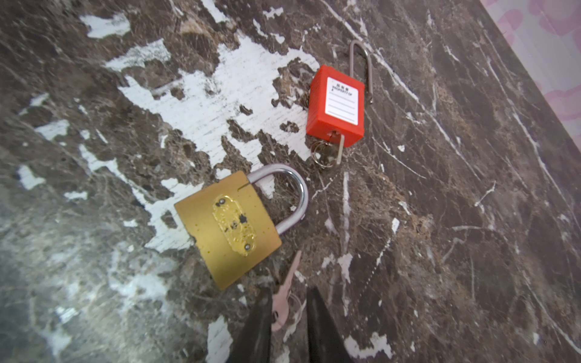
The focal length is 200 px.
Q: Should the red padlock at (337,92) go down or up in the frame in order to reach the brass padlock at (224,217)?
A: Down.
Q: Which direction on screen, down or up, brings the thin metal key at (281,296) to the brass padlock at (224,217)?
A: Up.
Q: Imagine someone sliding the red padlock at (337,92) over to the brass padlock at (224,217). Right or left, in the image?
A: Left.
Q: Is 2 inches forward too short, in the sense that the gripper's fingertips would stop short of the red padlock at (337,92)?
A: Yes.
